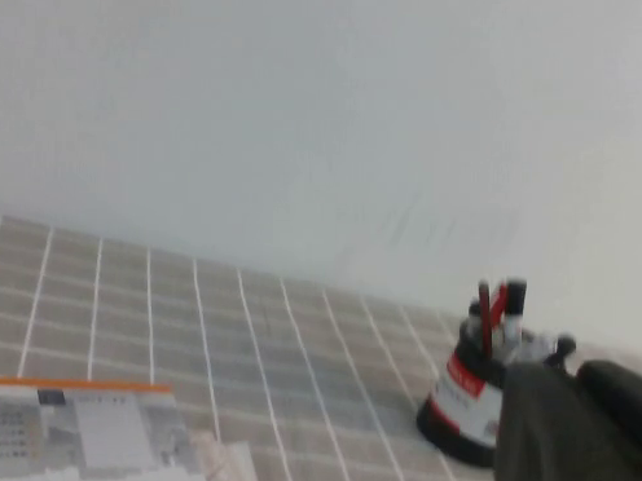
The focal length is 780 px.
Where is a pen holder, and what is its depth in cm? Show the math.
Location: (458, 418)
Edges: (447, 454), (494, 359)
Size in pixels = √((494 - 447)² + (454 - 359)²) = 106 px
True size ≈ 8.7 cm
Distance from the camera = focal length · true size / size in pixels = 780 · 8.7 / 106 = 64.0 cm
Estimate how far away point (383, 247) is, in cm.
83.8
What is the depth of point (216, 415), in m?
0.58
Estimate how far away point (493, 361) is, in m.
0.60
